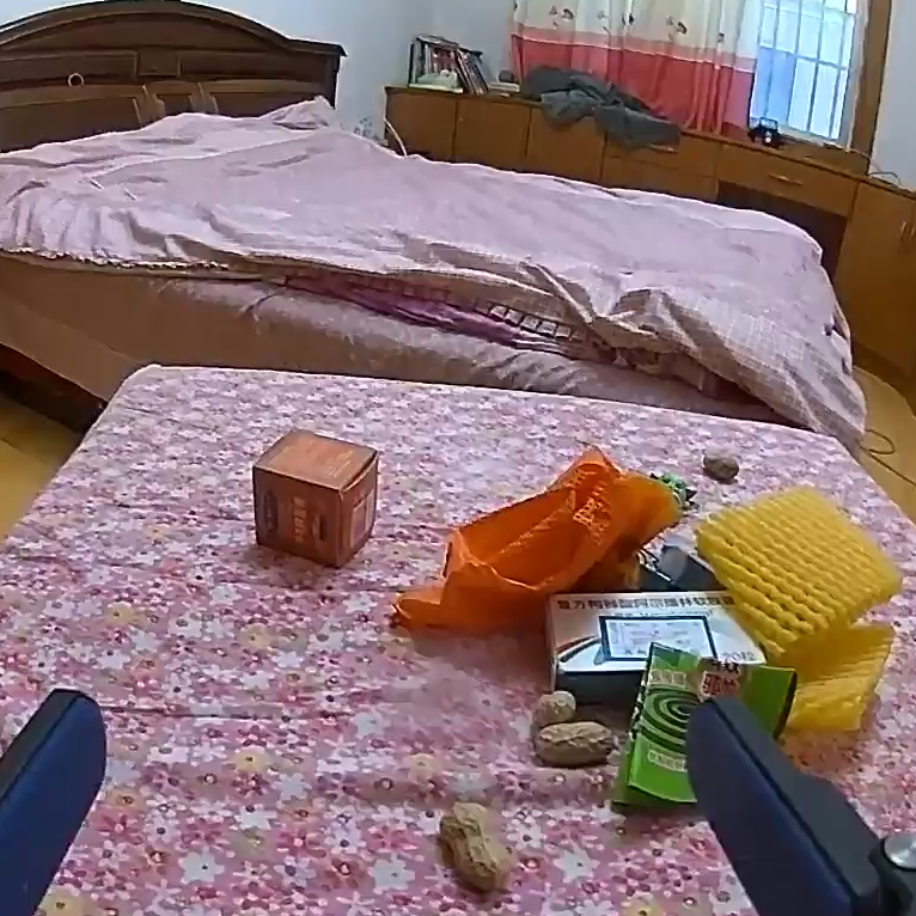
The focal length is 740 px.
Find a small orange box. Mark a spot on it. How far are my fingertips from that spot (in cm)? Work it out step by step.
Where the fingertips would meet: pixel (399, 682), depth ≈ 13.1 cm
Small orange box: pixel (313, 490), depth ≈ 33.0 cm
Forward = object depth - fingertip depth = 33.0 - 13.1 = 19.9 cm
Right of the fingertips ≈ -3.9 cm
Down from the fingertips ≈ -3.5 cm
Total distance = sqrt(forward^2 + right^2 + down^2) = sqrt(19.9^2 + (-3.9)^2 + (-3.5)^2) = 20.6 cm
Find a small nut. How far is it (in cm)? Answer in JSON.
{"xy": [472, 847], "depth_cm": 20.9}
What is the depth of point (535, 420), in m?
0.504
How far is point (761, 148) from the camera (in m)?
2.602
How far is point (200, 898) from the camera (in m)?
0.196
